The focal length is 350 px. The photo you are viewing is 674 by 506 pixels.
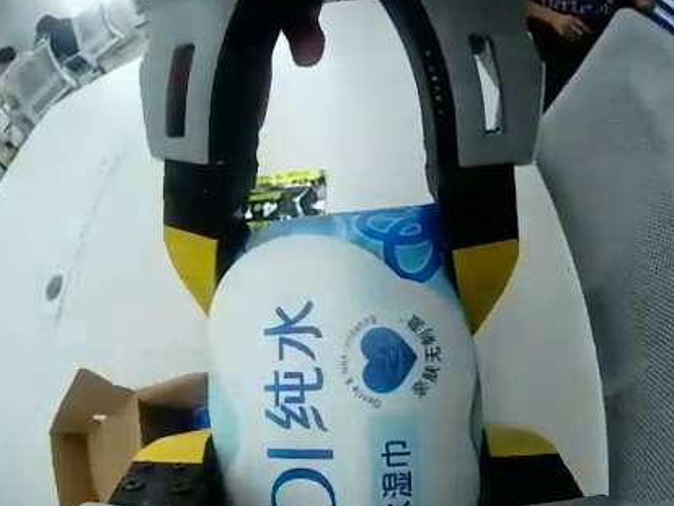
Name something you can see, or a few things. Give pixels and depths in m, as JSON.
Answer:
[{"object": "table", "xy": [93, 229], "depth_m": 0.382}, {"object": "brown cardboard shoe box", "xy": [93, 425], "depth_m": 0.203}]

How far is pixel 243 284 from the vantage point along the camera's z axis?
0.329 feet

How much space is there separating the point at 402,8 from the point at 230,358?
0.10 m

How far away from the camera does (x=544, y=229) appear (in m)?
0.28

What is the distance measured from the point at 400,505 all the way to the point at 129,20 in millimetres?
4729

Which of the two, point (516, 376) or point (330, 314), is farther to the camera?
point (516, 376)

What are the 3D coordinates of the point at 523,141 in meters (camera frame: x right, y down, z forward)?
(0.047, -0.029, 0.076)

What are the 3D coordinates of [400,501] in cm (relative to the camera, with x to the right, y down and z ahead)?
(1.6, 6.1, 6.9)

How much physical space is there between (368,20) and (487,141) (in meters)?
0.64

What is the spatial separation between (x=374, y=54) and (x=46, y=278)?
58.6 centimetres

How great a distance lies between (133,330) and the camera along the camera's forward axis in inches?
11.58

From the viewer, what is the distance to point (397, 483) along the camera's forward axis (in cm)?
7.1

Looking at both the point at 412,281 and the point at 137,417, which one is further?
the point at 137,417

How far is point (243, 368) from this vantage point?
0.09 meters

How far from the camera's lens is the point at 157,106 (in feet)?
0.27

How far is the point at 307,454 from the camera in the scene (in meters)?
0.08

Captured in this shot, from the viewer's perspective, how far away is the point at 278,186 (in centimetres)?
35.2
